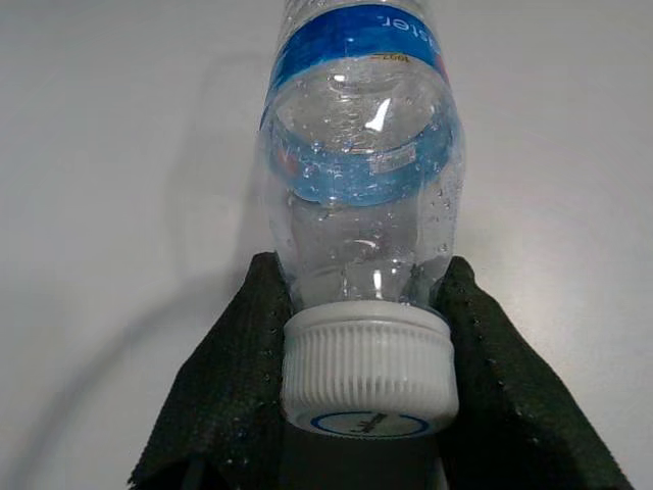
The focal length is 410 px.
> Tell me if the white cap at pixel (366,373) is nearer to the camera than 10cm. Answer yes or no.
yes
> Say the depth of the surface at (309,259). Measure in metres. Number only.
0.081
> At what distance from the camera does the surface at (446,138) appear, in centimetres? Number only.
9.2
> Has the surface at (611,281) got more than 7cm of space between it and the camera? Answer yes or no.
yes
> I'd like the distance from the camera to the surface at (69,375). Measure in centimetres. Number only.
10.7
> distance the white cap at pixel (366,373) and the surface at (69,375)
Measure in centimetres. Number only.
8.7
